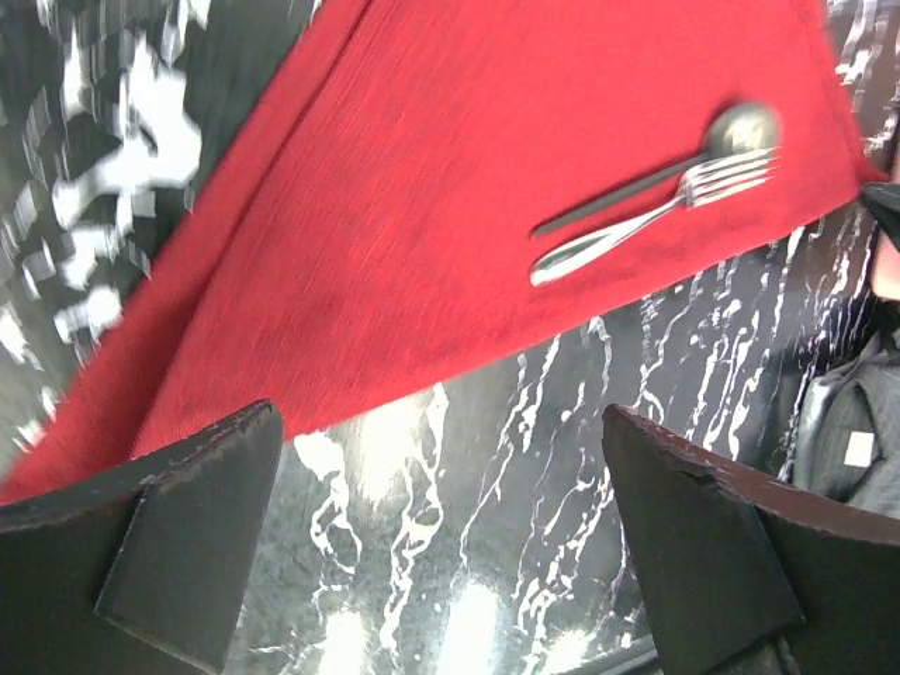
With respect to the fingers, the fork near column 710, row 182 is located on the right.
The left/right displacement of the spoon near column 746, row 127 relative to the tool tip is 18.7 cm right.
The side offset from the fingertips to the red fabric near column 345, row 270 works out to 4.3 cm left.
